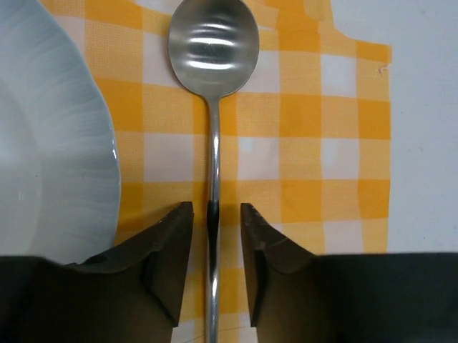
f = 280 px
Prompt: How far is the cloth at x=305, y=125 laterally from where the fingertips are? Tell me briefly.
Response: Roughly 5.1 cm right for the cloth at x=305, y=125.

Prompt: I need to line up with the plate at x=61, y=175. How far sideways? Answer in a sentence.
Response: It comes to 6.0 cm left.

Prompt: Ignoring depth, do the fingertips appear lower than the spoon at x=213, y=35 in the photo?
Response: Yes.

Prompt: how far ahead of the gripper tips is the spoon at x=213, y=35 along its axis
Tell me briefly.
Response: 6.1 cm or so.

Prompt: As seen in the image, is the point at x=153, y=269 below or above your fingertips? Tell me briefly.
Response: In the image, the point at x=153, y=269 is below the fingertips.

